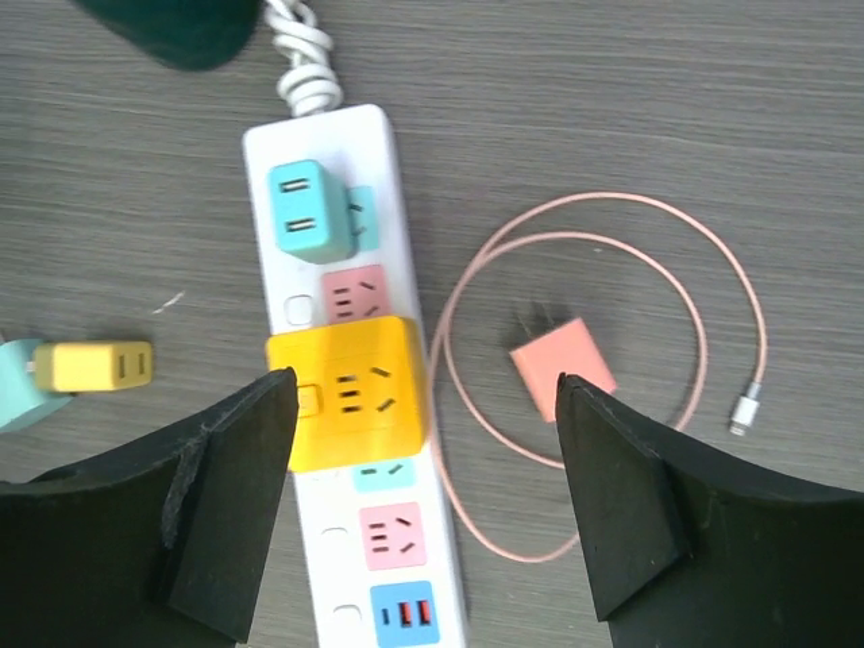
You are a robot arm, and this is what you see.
(1) If the yellow cube adaptor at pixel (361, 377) were nudged slightly rightward in the image, would it get farther sideways from the yellow plug at pixel (73, 367)?
A. no
B. yes
Solution: B
(2) If the wrist rolled 180 degrees so the camera is upside down, would the yellow cube adaptor show up to the right or left of the teal plug at pixel (24, 404)?
A. right
B. left
Solution: B
(3) Looking through the wrist camera, on which side of the gripper would you not find the teal plug at pixel (24, 404): right or left?
A. right
B. left
Solution: A
